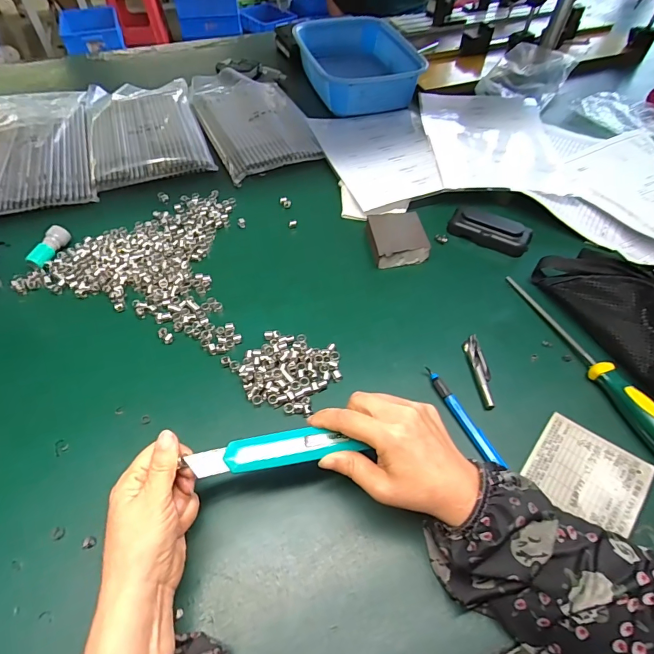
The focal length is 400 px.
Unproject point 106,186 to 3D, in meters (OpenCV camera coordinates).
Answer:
(-0.340, -0.216, 0.615)

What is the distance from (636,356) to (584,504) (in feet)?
0.567

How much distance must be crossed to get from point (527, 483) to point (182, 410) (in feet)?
1.028

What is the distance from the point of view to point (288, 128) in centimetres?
70.6

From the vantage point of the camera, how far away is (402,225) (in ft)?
1.771

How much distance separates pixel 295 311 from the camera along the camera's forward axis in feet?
1.601

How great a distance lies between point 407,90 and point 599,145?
1.173ft

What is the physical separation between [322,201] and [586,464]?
1.543 ft

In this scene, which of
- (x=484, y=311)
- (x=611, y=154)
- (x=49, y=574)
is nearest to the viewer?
(x=49, y=574)

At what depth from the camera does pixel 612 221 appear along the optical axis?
0.594 metres

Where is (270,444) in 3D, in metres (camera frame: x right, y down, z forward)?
(-0.044, 0.092, 0.311)

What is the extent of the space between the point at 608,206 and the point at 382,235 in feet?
1.280

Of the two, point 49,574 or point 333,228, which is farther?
point 333,228

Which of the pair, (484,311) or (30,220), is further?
(30,220)

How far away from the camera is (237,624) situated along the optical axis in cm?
29.5

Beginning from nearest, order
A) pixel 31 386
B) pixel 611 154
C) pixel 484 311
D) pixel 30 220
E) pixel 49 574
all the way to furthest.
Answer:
pixel 49 574, pixel 31 386, pixel 484 311, pixel 30 220, pixel 611 154

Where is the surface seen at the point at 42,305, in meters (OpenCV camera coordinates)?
(-0.339, -0.026, 0.476)

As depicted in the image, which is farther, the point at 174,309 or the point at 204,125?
the point at 204,125

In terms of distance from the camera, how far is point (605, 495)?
0.352 meters

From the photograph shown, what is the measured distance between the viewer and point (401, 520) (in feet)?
1.107

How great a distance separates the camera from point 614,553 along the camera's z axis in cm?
27.3

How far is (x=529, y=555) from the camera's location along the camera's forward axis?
26.7 cm

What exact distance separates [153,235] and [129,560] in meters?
0.415
